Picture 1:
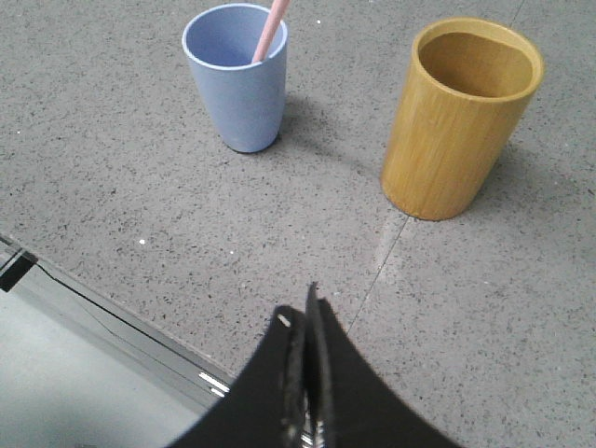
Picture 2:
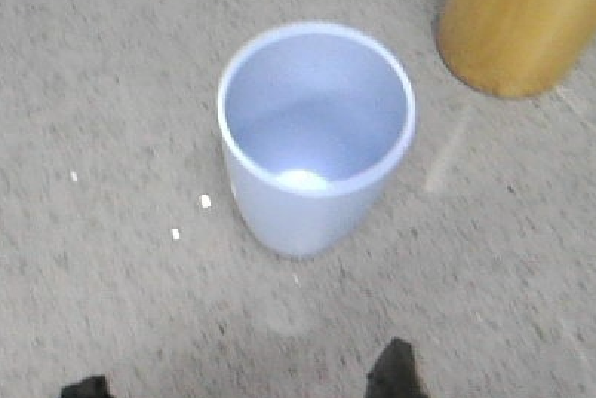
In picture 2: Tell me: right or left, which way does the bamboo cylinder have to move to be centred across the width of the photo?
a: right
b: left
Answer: b
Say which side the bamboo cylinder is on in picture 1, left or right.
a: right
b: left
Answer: a
